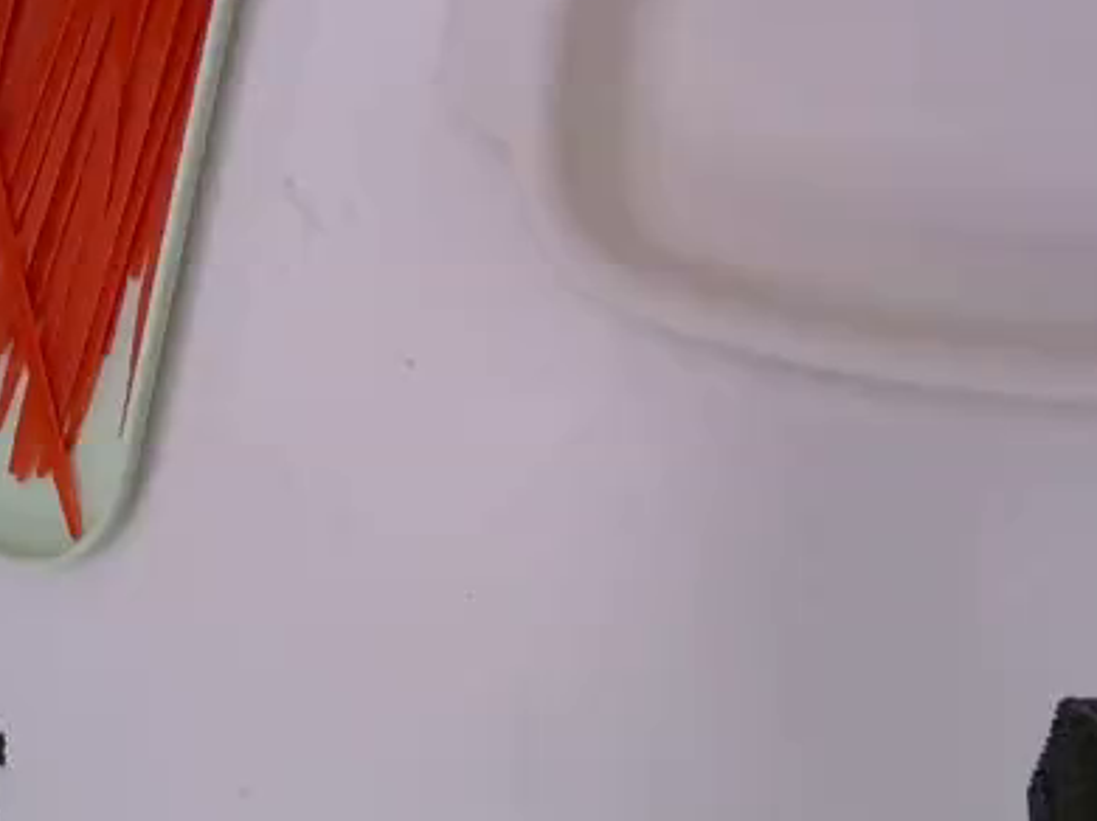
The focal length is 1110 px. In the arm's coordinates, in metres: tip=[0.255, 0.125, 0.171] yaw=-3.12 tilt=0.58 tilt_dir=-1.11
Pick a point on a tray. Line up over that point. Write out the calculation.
Tray: pixel (35, 496)
Spot straight below the gripper: (733, 544)
Offset right in the image ≈ -0.218 m
Offset up in the image ≈ 0.012 m
Image right, in the arm's axes = (cos(yaw), sin(yaw)) = (cos(-3.12), sin(-3.12)) = (-1.000, -0.022)
Image up, in the arm's axes = (-sin(yaw), cos(yaw)) = (0.022, -1.000)
Move = offset right × image right + offset up × image up = -0.218 × (-1.000, -0.022) + 0.012 × (0.022, -1.000) = (0.218, -0.007) m
New position = tip + move = (0.255, 0.125) + (0.218, -0.007) = (0.473, 0.118) m
Length of the move = √(0.218² + (-0.007)²) = 0.218 m
Lined up already (within 0.02 m)? 0.218 ≥ 0.02, so no
